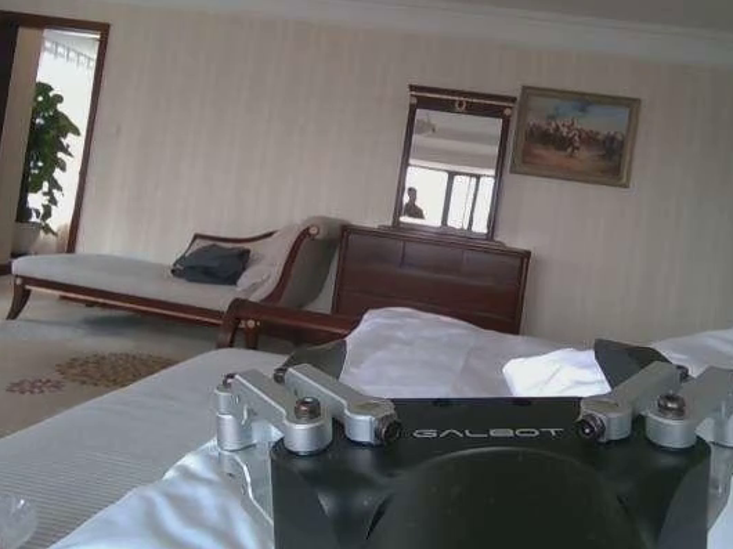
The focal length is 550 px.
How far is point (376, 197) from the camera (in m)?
3.831
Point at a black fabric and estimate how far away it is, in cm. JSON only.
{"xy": [213, 263], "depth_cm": 333.9}
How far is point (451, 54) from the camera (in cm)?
380.5
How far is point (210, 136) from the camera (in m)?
3.946
